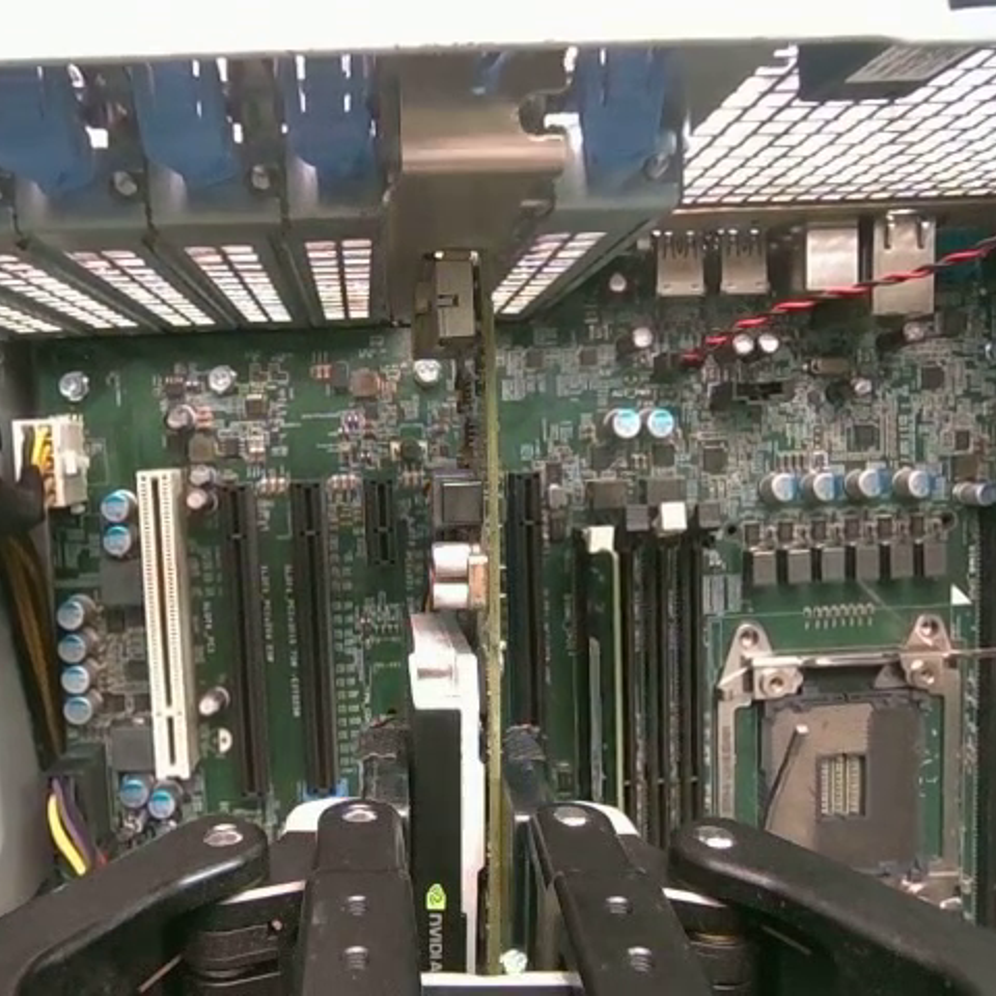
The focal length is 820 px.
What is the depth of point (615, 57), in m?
0.11
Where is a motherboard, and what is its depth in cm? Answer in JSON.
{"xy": [297, 416], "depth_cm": 23.5}
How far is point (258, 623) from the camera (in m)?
0.24
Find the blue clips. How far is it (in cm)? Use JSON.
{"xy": [185, 123], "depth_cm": 11.0}
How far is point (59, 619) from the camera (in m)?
0.23
